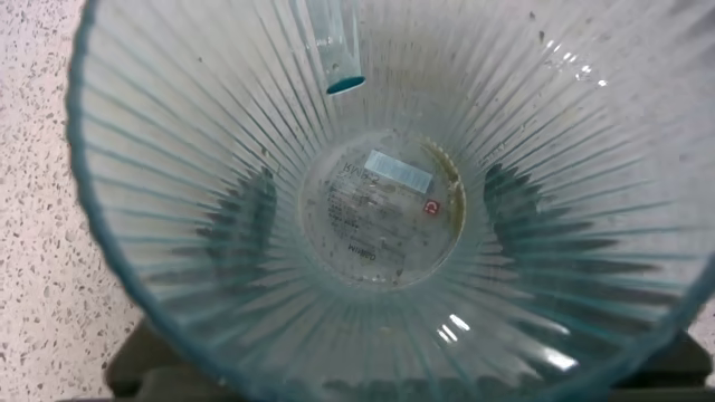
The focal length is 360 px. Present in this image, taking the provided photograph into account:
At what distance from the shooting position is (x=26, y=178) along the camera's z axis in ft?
0.645

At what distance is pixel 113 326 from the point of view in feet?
0.551

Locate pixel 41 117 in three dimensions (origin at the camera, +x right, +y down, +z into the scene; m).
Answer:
(-0.175, -0.046, 0.202)

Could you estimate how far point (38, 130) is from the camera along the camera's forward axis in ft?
0.659

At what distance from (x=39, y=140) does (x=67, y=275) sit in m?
0.081

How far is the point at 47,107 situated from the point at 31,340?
0.125 meters

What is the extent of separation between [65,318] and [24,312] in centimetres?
2.6

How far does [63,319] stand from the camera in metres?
0.175

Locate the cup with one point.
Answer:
(385, 212)

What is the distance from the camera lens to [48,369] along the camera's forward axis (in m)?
0.171

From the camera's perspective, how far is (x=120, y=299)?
6.68 inches

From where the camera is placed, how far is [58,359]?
0.171 meters

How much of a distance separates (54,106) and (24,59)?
4.4 cm

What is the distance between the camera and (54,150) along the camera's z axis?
19.6cm

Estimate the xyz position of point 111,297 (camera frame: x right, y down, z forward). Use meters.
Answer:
(-0.114, 0.047, 0.171)
